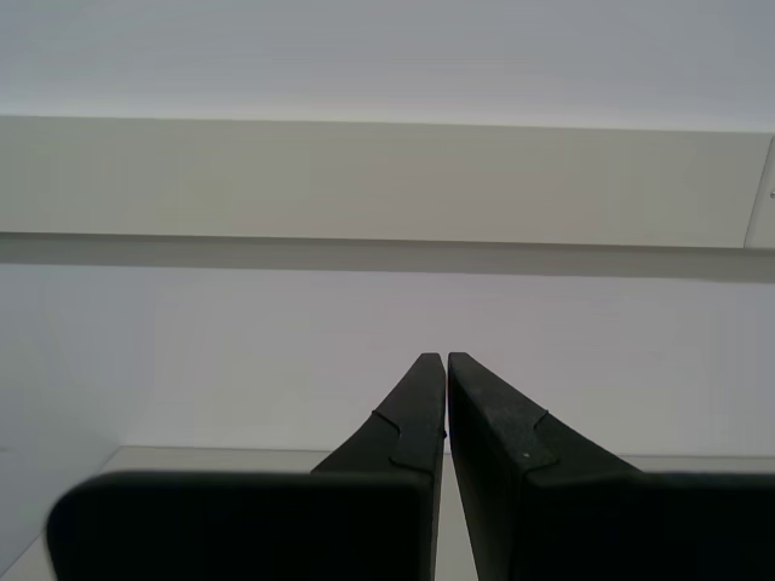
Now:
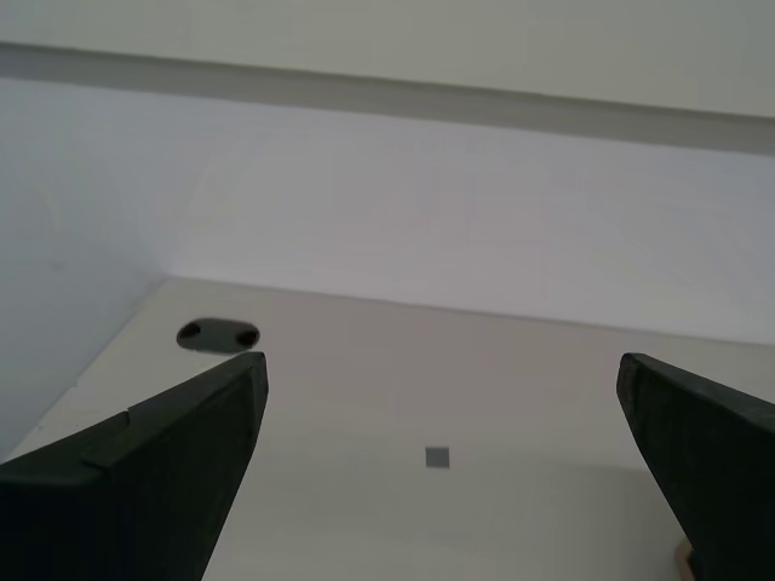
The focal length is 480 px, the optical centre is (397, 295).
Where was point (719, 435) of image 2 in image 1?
on the gripper
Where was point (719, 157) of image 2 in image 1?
[637, 281]
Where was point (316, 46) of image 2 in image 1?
[268, 213]
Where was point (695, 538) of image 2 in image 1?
on the gripper
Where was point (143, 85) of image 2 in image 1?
[104, 256]
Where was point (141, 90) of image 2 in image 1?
[101, 260]
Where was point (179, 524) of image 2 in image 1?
on the gripper
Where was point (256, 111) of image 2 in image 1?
[212, 272]
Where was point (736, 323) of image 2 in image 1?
[695, 434]
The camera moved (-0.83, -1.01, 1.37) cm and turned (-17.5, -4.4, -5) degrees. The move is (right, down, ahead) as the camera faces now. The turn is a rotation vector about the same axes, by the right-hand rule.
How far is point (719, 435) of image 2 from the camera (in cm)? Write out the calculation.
In image 1: it moves with the camera, so can't triangulate
Estimated depth ≈ 7.7 cm
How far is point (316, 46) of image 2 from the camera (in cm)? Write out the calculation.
In image 1: (268, 213)
Lens distortion: small
Corrected for the turn = (268, 213) rotated by (17.5, 4.4, 5) degrees = (310, 41)
Shift in x = 310 - 316 = -6 px, too small to triangulate
Estimated depth ≈ 45.5 cm
